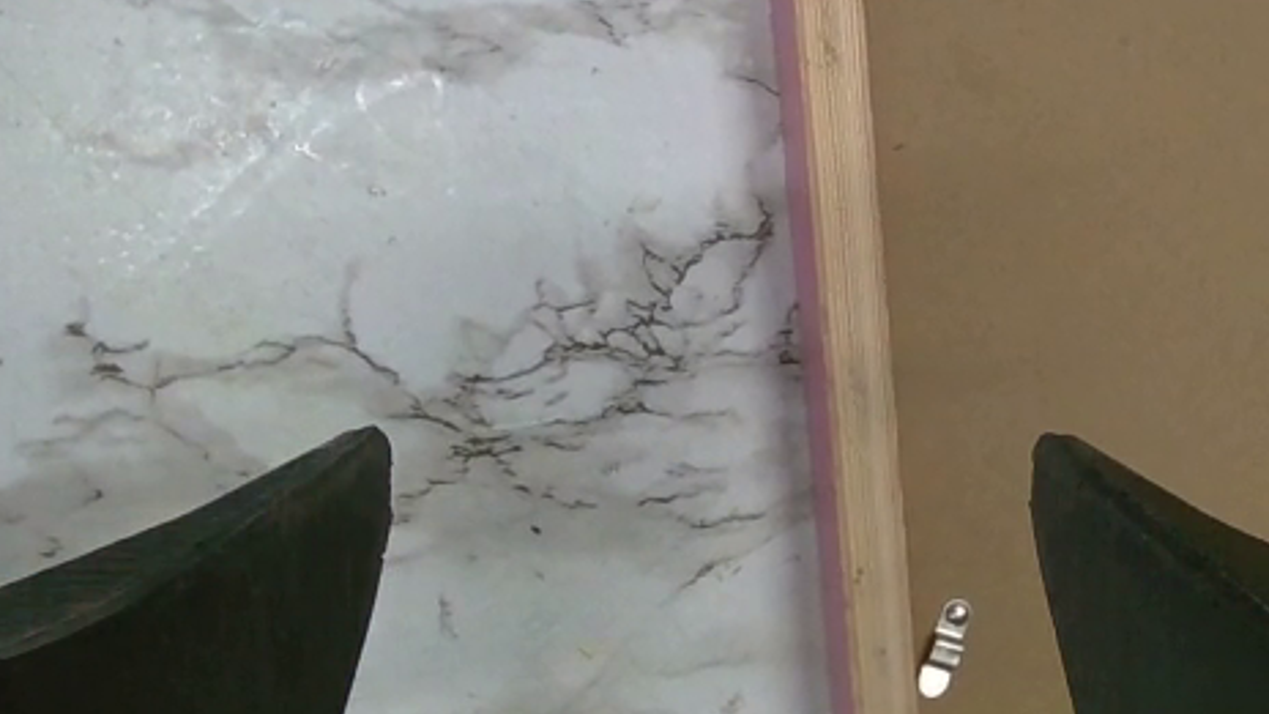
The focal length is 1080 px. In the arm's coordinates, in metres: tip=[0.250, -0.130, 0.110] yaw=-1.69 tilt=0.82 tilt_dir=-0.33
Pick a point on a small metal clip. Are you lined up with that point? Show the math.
Small metal clip: at (942, 666)
Where the gripper would land if it went straight down: (631, 374)
Error right in the picture ≈ 0.075 m
Error up in the picture ≈ -0.074 m
Picture right, in the arm's axes = (cos(yaw), sin(yaw)) = (cos(-1.69), sin(-1.69)) = (-0.119, -0.993)
Picture up, in the arm's axes = (-sin(yaw), cos(yaw)) = (0.993, -0.119)
Move = error right × picture right + error up × picture up = 0.075 × (-0.119, -0.993) + (-0.074) × (0.993, -0.119) = (-0.082, -0.066) m
New position = tip + move = (0.250, -0.130) + (-0.082, -0.066) = (0.168, -0.196) m
Distance to move = √((-0.082)² + (-0.066)²) = 0.105 m
Lined up (within 0.02 m)? 0.105 ≥ 0.02, so no
